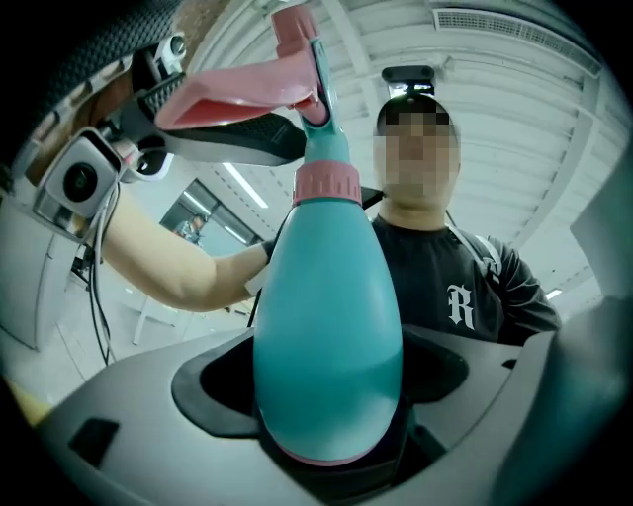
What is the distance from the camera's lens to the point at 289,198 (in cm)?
278.6

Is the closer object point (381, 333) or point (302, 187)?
point (381, 333)

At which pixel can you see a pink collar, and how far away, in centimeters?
(325, 182), 7.9 centimeters

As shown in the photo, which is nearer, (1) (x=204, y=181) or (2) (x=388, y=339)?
(2) (x=388, y=339)

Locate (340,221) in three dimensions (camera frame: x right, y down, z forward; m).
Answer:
(0.010, -0.016, 0.076)

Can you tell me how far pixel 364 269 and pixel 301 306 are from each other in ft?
0.113

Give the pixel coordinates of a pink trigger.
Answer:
(243, 93)

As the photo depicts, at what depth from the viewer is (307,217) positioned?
79 mm

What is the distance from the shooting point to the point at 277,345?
0.063 m

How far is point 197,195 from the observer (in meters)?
2.924

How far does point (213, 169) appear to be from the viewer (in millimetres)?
2749

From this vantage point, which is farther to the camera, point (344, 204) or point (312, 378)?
point (344, 204)

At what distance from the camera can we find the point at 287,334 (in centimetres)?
6.2

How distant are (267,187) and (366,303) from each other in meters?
3.110

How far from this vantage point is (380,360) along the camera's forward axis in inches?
2.30

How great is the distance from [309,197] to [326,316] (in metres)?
0.064

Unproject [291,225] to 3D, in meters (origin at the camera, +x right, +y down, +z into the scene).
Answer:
(-0.017, -0.016, 0.084)

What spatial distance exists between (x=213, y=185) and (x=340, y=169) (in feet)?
14.631

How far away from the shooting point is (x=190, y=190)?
2.725 metres
